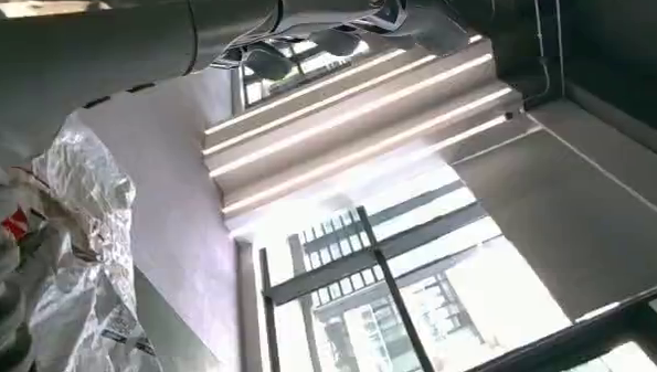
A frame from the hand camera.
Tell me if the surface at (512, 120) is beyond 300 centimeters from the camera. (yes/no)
Yes
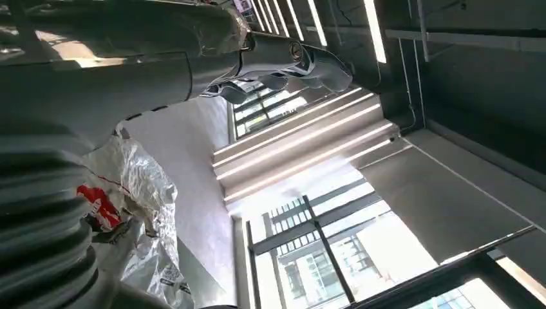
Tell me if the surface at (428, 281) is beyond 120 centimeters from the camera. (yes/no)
Yes
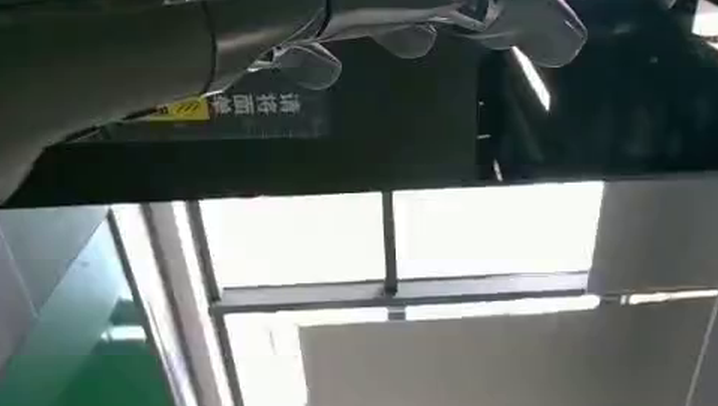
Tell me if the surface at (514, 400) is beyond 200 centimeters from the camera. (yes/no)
Yes
